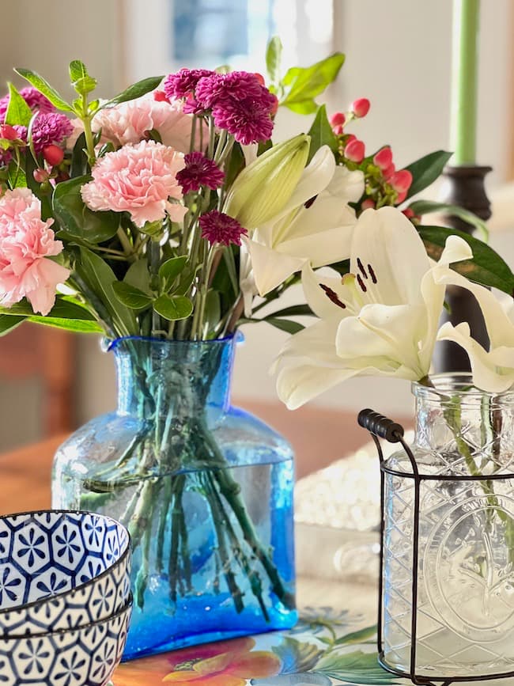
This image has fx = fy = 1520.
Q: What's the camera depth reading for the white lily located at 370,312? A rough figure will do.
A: 88 centimetres
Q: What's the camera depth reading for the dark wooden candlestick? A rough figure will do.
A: 119 centimetres
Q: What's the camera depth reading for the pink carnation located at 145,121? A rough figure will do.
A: 92 centimetres
